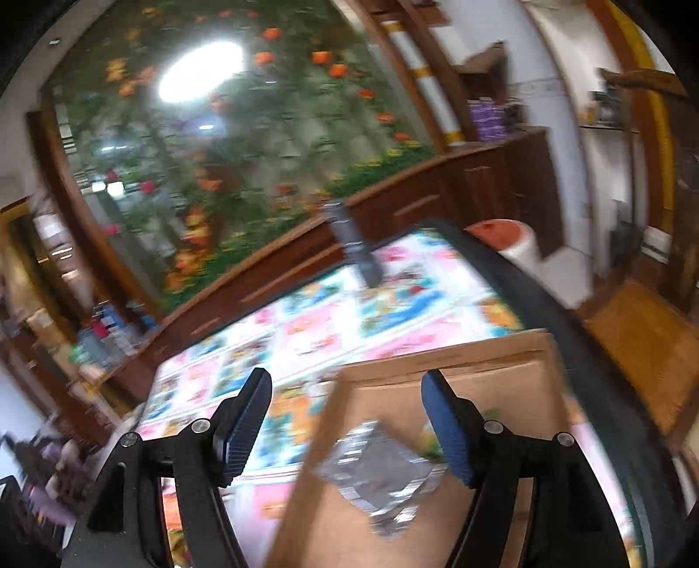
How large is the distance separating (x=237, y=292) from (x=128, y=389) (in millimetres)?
1145

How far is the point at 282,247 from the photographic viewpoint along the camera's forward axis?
1.191 m

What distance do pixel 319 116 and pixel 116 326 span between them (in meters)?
1.758

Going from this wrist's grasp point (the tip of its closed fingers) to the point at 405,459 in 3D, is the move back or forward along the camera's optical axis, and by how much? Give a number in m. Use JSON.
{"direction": "forward", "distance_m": 0.038}

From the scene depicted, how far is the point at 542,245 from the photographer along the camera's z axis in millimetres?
1169

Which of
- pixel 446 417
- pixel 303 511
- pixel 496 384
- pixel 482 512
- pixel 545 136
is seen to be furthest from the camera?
pixel 545 136

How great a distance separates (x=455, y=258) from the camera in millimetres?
384

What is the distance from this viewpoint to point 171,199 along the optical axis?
3.486 ft

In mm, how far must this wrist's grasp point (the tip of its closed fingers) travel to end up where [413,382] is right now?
144

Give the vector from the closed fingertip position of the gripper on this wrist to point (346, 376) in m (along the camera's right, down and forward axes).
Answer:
(0.000, 0.040, 0.141)

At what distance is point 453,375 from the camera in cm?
23.0

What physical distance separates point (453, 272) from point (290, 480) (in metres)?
0.336

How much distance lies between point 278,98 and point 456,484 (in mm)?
1370

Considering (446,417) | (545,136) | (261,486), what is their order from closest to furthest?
(446,417) < (261,486) < (545,136)

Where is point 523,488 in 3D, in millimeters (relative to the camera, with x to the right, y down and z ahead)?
(123, 129, 120)

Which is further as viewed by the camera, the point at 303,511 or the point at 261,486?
the point at 261,486

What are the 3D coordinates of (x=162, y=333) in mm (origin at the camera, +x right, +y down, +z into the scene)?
(-1065, 185, 1295)

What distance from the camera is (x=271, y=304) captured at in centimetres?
57.0

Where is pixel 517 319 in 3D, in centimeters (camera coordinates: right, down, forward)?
(18.4, 1.9, 24.5)

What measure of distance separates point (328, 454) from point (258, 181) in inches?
47.59

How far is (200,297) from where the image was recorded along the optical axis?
48.98 inches

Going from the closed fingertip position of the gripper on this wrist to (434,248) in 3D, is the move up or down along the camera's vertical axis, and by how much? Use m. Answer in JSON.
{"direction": "up", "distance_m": 0.126}

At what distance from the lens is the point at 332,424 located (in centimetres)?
23.9

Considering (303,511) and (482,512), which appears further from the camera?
(303,511)

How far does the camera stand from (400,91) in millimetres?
966

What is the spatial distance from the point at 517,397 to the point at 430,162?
1175 mm
